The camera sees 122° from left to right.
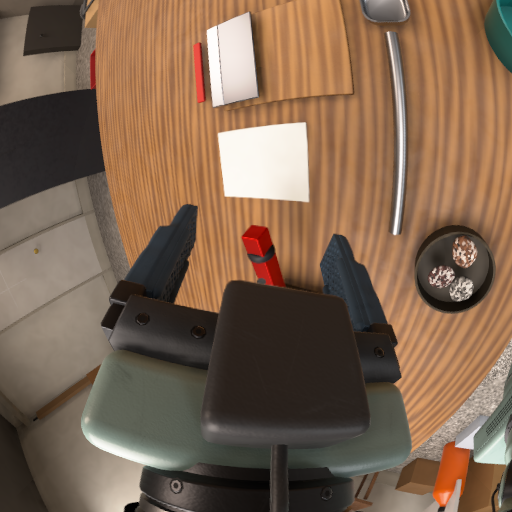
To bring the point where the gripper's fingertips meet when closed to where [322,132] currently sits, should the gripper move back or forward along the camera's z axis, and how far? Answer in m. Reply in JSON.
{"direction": "forward", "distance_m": 0.086}

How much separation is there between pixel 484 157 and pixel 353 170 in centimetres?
15.4

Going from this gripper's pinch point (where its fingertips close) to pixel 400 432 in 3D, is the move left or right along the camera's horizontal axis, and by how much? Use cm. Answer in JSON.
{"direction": "right", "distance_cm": 3.7}

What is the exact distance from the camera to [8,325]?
6.343 ft

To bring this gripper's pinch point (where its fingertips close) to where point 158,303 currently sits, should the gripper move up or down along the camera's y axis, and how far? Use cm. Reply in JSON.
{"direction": "down", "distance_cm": 2.8}

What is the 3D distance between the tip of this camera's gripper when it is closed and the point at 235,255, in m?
0.255

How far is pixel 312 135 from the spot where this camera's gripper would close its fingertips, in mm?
171

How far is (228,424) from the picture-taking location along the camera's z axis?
0.101 ft

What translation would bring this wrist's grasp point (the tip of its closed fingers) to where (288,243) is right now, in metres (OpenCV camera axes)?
(0.041, -0.005, 0.179)

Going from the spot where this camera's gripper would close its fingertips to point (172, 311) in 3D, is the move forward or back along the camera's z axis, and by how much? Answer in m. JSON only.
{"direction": "back", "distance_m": 0.087}

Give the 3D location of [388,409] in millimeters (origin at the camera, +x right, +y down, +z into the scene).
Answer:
(39, 46, 54)

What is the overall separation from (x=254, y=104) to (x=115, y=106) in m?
0.435

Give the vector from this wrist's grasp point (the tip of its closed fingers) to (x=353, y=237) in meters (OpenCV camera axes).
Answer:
(0.115, -0.010, 0.120)

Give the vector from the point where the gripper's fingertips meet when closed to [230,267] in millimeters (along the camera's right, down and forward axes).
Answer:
(-51, 34, 272)

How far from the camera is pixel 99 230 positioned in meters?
3.076

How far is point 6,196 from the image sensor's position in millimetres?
1319

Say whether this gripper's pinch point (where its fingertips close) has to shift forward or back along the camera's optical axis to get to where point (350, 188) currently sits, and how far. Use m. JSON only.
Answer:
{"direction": "forward", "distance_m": 0.097}

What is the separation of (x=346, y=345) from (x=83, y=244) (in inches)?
150.50

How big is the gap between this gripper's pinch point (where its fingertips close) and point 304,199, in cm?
15.6

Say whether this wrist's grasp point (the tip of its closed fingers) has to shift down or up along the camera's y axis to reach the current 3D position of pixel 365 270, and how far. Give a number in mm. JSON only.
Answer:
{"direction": "down", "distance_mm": 21}
